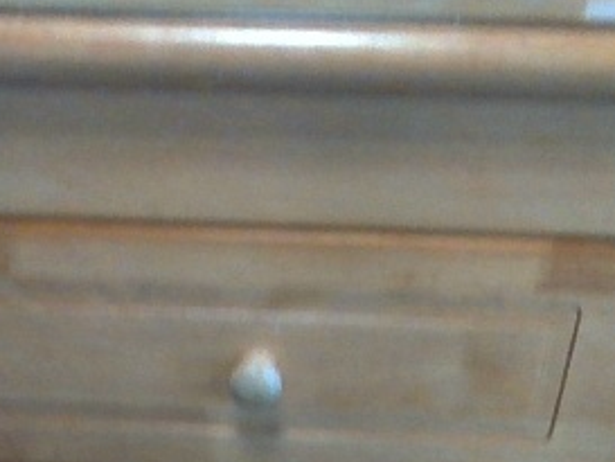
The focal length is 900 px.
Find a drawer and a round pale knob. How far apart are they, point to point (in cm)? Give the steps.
Drawer: pixel (109, 345), depth ≈ 43.2 cm
Round pale knob: pixel (255, 384), depth ≈ 41.9 cm
Gap in the image plane ≈ 7.2 cm
Depth gap = 43.2 - 41.9 = 1.3 cm
Straight-line distance = √(gap in the image plane² + depth gap²) = √(7.2² + 1.3²) = 7.3 cm
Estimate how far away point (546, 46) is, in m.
0.332
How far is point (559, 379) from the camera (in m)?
0.426
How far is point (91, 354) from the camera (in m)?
0.437
